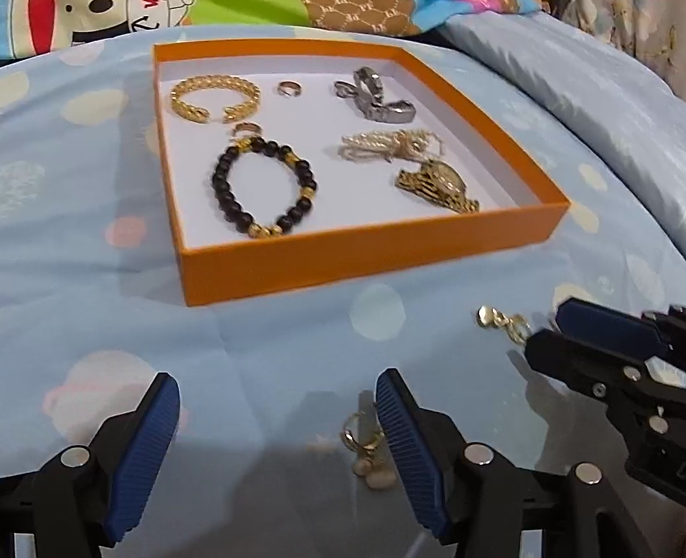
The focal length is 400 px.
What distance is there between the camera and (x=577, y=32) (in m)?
0.73

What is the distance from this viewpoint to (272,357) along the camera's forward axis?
0.459ft

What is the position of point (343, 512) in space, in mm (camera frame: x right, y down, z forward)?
(3, 75, 113)

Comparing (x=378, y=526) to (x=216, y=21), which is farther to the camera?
(x=216, y=21)

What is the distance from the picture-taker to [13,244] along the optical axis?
5.36 inches

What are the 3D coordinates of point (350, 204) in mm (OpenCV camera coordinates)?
(4, -37, 200)

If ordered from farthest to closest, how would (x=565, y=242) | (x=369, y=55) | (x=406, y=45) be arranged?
(x=406, y=45) → (x=369, y=55) → (x=565, y=242)

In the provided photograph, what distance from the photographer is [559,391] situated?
0.16m

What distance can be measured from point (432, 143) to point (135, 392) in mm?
234

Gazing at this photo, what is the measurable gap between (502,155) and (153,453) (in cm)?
25.2

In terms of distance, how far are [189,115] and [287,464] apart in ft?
0.66

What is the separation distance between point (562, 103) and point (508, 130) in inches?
5.02

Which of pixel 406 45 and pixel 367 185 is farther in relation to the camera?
pixel 406 45

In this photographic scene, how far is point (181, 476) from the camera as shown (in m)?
0.11

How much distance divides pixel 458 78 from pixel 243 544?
429mm

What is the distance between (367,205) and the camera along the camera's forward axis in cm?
20.3

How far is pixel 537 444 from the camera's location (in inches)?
5.56

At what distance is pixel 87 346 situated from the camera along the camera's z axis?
122mm

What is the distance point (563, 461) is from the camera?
138 millimetres

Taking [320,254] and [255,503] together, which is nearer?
[255,503]

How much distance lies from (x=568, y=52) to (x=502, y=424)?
65.0 centimetres

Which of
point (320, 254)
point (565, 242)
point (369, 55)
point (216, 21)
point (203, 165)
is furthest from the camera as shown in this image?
point (216, 21)

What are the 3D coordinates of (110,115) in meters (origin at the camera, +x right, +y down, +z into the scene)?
(-0.145, -0.106, 0.208)
